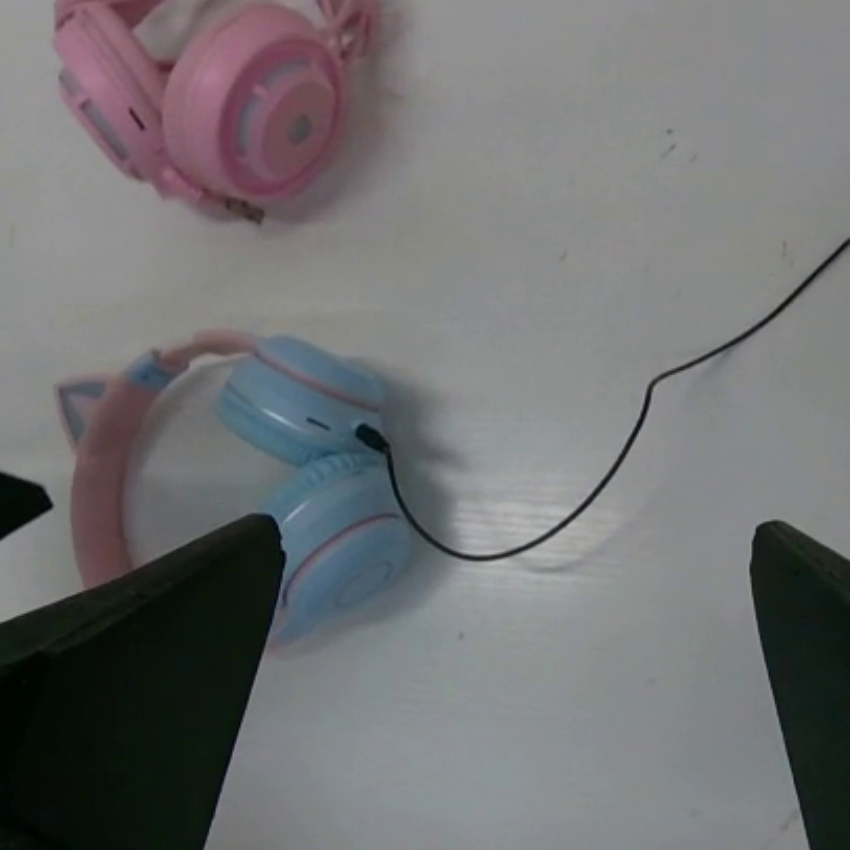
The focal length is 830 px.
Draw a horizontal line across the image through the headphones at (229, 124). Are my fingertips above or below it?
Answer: below
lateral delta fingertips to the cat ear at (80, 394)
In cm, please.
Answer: left 26.7 cm
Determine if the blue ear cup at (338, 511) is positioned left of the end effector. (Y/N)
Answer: Y
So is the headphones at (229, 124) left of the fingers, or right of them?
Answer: left
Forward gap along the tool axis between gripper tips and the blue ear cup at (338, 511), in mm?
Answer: 137 mm
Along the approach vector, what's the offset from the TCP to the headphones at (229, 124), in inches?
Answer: 11.9 in
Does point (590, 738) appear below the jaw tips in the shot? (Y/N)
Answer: Y
